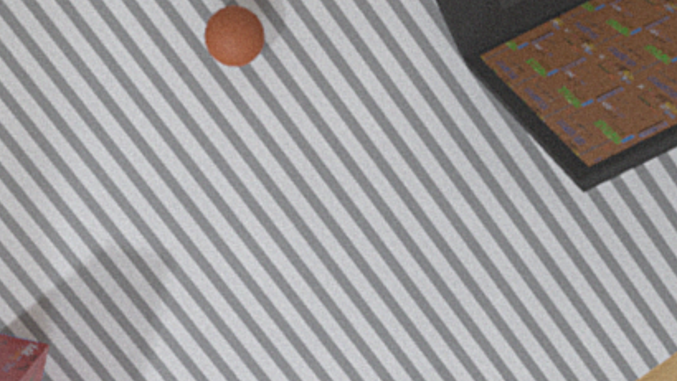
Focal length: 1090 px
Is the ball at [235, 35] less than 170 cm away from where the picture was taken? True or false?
true
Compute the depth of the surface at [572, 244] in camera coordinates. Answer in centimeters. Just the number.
76.7
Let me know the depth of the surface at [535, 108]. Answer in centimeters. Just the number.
63.5
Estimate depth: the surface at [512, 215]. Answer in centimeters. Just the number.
76.3
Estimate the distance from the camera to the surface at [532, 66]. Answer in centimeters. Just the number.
68.1
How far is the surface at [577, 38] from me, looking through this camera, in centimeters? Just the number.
68.8
